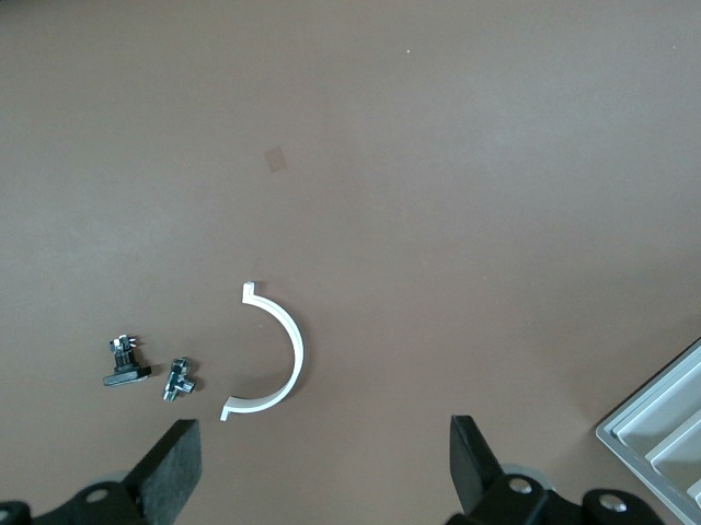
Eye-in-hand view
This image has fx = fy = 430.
* **depth to the point at 507,49:** 52 cm
* **real distance the metal fitting @ 181,377 to the point at 536,131:** 57 cm
* **the point at 479,498 z-depth:** 11 cm
